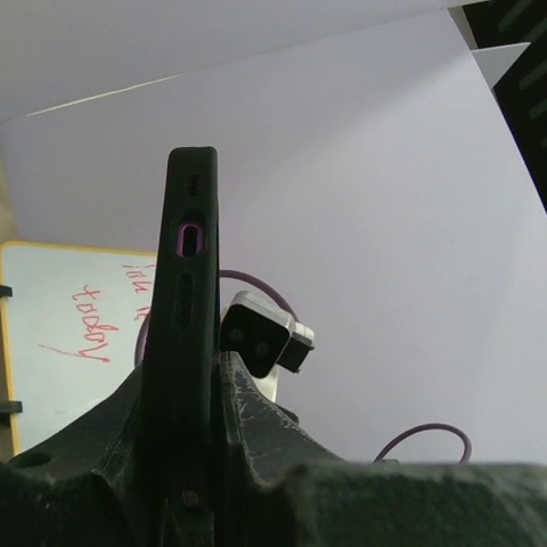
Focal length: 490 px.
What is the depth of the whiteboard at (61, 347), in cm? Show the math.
Real size: about 16.8 cm
Edge pixels: (3, 347), (133, 347)
Size in pixels = 133 - 3 = 130 px
Depth = focal length * real size / size in pixels = 490 * 16.8 / 130 = 63.3 cm
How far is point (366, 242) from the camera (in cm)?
87.2
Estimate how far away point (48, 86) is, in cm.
84.5
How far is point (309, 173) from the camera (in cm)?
89.2
